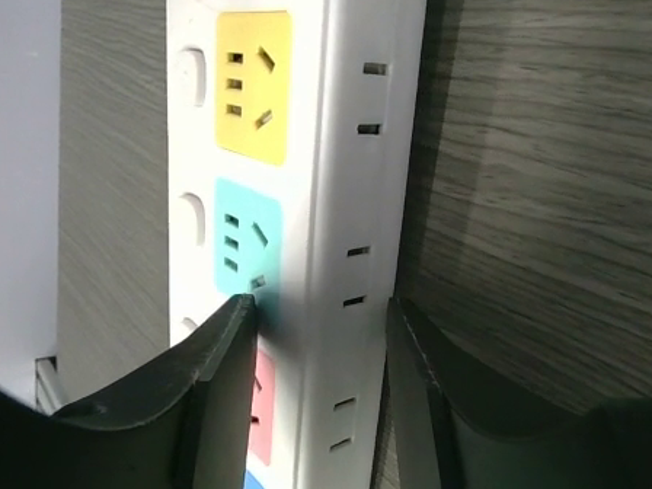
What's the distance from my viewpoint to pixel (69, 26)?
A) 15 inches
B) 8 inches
A
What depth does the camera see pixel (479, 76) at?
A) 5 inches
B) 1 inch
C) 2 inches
A
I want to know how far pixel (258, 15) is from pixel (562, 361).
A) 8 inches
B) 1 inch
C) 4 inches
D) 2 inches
C
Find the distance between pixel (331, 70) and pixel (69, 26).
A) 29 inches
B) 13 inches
B
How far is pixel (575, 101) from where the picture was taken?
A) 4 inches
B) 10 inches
A
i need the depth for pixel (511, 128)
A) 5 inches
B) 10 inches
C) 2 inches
A
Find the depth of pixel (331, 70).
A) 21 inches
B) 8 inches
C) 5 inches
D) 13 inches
C
